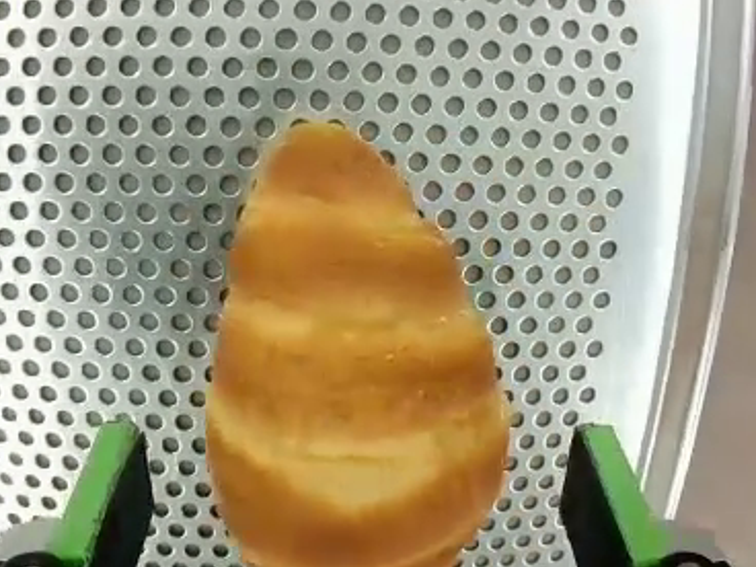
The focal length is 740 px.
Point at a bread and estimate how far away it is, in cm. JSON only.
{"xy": [356, 403], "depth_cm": 14.1}
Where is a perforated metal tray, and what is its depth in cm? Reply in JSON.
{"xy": [13, 27], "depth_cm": 15.9}
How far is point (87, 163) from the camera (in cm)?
16.9
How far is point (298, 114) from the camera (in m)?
0.171
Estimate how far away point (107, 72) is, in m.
0.164
